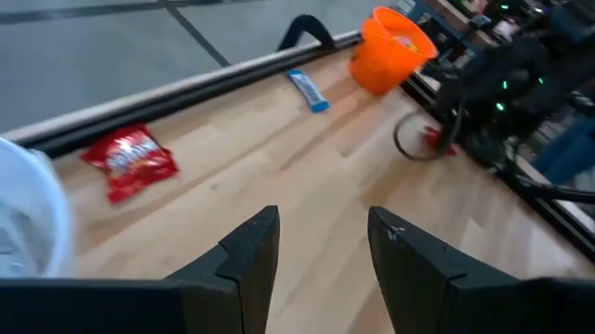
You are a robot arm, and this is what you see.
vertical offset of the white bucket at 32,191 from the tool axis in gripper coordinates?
Down 2.0 centimeters.

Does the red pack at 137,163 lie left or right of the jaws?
Left.

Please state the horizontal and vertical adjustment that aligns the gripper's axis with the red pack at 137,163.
Left 17.4 centimeters / down 4.2 centimeters.

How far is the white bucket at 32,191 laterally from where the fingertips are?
Left 17.5 centimeters.

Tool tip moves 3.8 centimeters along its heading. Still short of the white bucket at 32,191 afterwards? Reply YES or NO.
YES.

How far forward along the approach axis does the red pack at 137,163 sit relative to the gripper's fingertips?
Around 18.7 centimeters.

